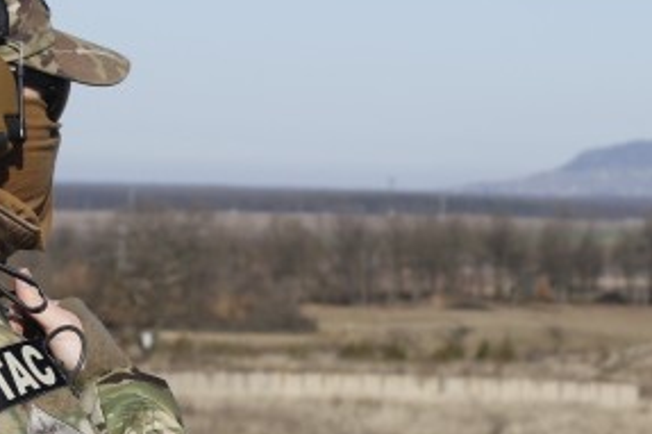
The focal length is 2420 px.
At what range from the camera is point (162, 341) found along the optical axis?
79503 mm

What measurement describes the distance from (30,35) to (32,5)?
42 millimetres

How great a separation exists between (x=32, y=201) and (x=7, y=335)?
1.43ft

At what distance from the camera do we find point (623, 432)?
4990cm

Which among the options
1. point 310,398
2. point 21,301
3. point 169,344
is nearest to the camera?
point 21,301

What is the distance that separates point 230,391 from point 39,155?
5551cm

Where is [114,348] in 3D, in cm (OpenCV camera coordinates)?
(-26, 16, 301)

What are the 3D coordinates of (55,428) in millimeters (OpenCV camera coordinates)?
(-297, 232, 2649)

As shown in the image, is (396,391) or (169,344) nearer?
(396,391)

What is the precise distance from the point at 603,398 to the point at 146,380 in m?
56.1

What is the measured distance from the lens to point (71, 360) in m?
2.96

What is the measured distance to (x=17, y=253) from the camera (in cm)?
322

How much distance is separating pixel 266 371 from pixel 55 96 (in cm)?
6232

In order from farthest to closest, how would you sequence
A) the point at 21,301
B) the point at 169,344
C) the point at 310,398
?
the point at 169,344
the point at 310,398
the point at 21,301

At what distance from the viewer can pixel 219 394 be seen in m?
57.8

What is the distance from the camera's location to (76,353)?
2.97m

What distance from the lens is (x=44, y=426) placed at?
2635mm

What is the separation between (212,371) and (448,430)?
13849 mm

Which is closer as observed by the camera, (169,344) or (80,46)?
(80,46)

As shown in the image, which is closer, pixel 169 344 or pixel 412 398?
pixel 412 398

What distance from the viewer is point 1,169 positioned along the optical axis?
3.01 m

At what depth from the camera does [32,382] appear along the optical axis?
265cm

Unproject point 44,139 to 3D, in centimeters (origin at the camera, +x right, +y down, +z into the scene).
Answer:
(-36, -10, 309)
